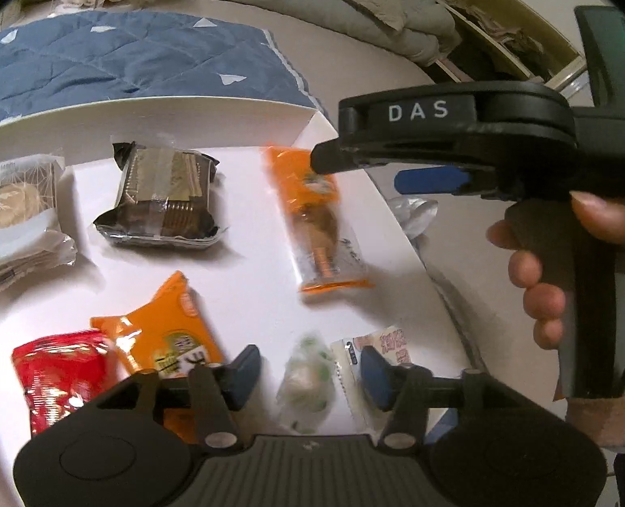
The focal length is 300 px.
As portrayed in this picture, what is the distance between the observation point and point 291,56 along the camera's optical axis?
47.7cm

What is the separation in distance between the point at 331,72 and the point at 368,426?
1.945 ft

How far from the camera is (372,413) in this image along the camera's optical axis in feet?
0.597

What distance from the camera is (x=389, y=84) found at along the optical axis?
2.269ft

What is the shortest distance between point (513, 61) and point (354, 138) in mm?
1289

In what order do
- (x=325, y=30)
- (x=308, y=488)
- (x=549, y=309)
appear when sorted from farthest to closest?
1. (x=325, y=30)
2. (x=549, y=309)
3. (x=308, y=488)

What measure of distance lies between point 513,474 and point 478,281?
1.359 ft

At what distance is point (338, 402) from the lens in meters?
0.180

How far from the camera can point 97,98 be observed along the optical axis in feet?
0.663

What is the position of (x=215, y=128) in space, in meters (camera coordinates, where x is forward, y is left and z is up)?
(0.227, 0.079, 0.105)

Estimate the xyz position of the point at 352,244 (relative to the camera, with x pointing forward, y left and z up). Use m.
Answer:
(0.233, -0.031, 0.007)

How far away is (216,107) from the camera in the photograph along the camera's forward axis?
0.212 metres

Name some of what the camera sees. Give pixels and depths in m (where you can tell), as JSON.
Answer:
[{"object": "blue quilt", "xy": [108, 59]}, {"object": "white box", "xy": [306, 120], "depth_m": 0.273}, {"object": "dark biscuit pack", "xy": [165, 197], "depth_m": 0.150}, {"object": "small green-and-white sweet", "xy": [306, 379]}, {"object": "red pouch", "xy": [60, 379], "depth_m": 0.088}, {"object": "white sachet", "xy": [352, 378], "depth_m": 0.187}]

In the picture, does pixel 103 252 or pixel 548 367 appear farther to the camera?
pixel 548 367

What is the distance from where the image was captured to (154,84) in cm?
24.9

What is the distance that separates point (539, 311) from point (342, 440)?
104 millimetres

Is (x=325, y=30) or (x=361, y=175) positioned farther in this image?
(x=325, y=30)

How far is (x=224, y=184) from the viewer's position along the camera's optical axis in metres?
0.226
